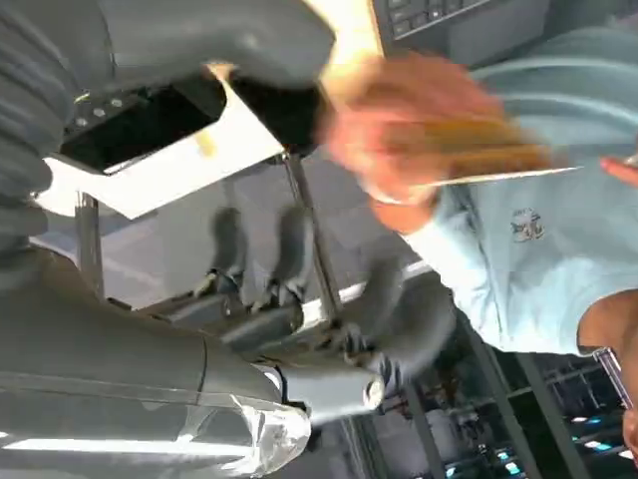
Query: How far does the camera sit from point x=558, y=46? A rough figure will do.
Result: Point x=558, y=46 sits about 0.56 meters away.
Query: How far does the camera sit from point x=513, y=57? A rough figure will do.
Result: Point x=513, y=57 sits about 0.57 meters away.
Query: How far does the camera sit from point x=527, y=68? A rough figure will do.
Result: Point x=527, y=68 sits about 0.57 meters away.
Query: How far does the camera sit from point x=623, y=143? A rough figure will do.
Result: Point x=623, y=143 sits about 0.53 meters away.
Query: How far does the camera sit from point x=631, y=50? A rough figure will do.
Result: Point x=631, y=50 sits about 0.55 meters away.
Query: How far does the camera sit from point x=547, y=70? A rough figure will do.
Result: Point x=547, y=70 sits about 0.57 meters away.
